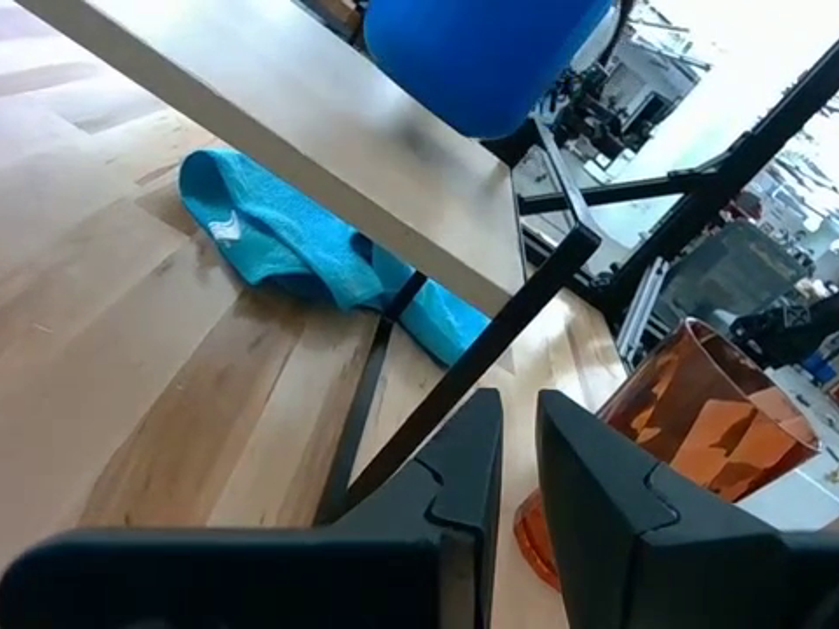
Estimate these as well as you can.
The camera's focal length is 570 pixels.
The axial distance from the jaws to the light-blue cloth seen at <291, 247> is 10 in.
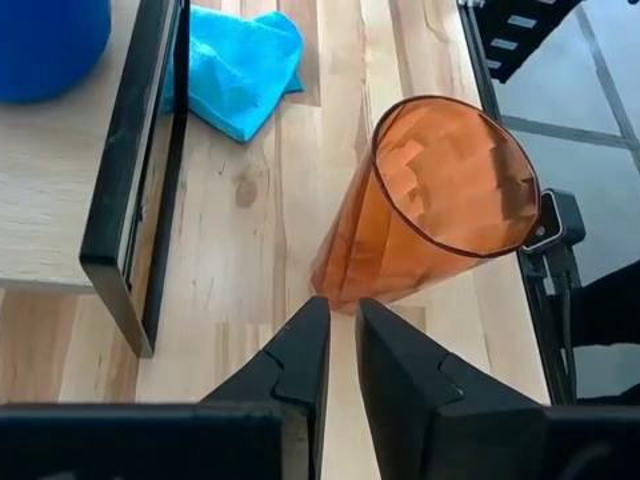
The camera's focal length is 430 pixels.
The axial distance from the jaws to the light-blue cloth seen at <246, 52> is 13 in.
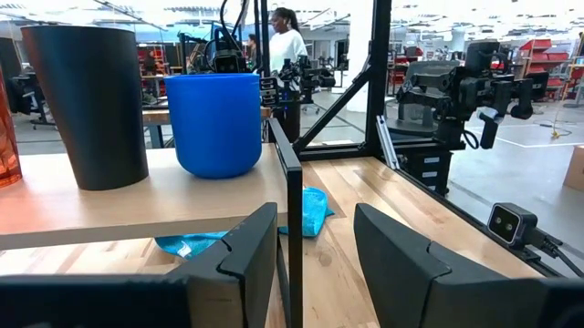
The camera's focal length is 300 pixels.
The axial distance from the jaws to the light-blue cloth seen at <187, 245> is 9 in.
